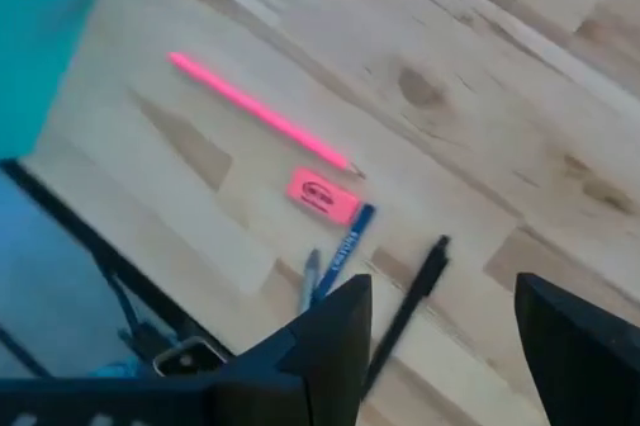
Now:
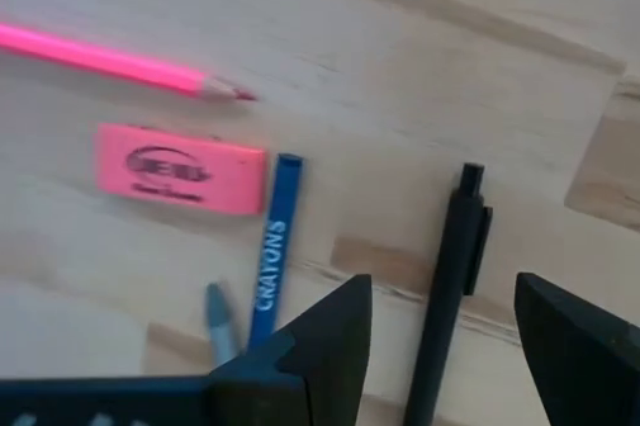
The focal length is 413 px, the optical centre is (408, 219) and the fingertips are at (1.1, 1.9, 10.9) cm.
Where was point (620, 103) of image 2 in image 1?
[517, 231]
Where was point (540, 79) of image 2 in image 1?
[485, 209]
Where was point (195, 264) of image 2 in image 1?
[311, 238]
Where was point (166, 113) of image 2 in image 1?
[326, 171]
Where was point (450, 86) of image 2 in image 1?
[446, 199]
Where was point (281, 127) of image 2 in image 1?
[371, 192]
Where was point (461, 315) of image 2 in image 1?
[420, 305]
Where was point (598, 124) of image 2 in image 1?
[506, 238]
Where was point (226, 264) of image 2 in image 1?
[324, 243]
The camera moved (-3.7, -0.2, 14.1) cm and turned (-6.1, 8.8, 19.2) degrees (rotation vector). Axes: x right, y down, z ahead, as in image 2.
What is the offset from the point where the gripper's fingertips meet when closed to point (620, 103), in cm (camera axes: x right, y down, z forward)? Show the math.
In image 1: (517, 231)
Lens distortion: small
With the camera's turn undone = (517, 231) rotated by (6.1, -8.8, -19.2) degrees = (444, 163)
Disparity in x = 444 - 620 = -176 px
Pixels from centre = 444 - 408 = 36 px
Depth = (focal length * move right - pixels from centre * move ahead) / disparity = (413 * (-3.7) - 36 * 14.1) / (-176) = (-1528.1 - 507.6) / (-176) = -2035.7 / (-176) = 11.6 cm
Right of the camera = (x - centre x) * depth / focal length = (620 - 408) * 11.6 / 413 = 6.0 cm
Down from the camera = (y - centre y) * depth / focal length = (103 - 219) * 11.6 / 413 = -3.3 cm
Offset = (right, down, depth) - fingertips = (6.0, -3.3, 11.6) - (1.1, 1.9, 10.9) = (4.9, -5.2, 0.7) cm
Would the fingertips close on that exact spot? no
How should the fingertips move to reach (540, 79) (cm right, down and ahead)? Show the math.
In image 1: (485, 209)
Lens distortion: small
With the camera's turn undone = (485, 209) rotated by (6.1, -8.8, -19.2) degrees = (407, 152)
Disparity in x = 407 - 540 = -133 px
Pixels from centre = 407 - 408 = -1 px
Depth = (focal length * move right - pixels from centre * move ahead) / disparity = (413 * (-3.7) - (-1) * 14.1) / (-133) = (-1528.1 - (-14.1)) / (-133) = -1514 / (-133) = 11.4 cm
Right of the camera = (x - centre x) * depth / focal length = (540 - 408) * 11.4 / 413 = 3.6 cm
Down from the camera = (y - centre y) * depth / focal length = (79 - 219) * 11.4 / 413 = -3.9 cm
Offset = (right, down, depth) - fingertips = (3.6, -3.9, 11.4) - (1.1, 1.9, 10.9) = (2.5, -5.8, 0.5) cm
Would the fingertips close on that exact spot? no
